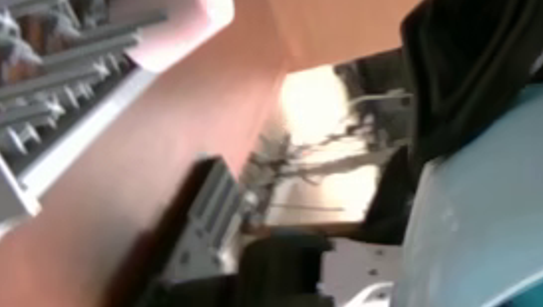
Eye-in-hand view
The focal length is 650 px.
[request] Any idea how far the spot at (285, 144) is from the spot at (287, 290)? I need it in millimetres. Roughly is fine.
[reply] 2579 millimetres.
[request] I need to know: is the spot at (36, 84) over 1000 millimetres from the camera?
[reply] No.
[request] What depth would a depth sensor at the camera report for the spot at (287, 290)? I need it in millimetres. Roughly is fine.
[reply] 487 millimetres.
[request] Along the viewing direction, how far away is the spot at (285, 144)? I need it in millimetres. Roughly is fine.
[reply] 3062 millimetres.
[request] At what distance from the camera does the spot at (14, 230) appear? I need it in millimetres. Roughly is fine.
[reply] 478 millimetres.
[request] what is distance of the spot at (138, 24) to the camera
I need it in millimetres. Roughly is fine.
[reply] 523 millimetres.
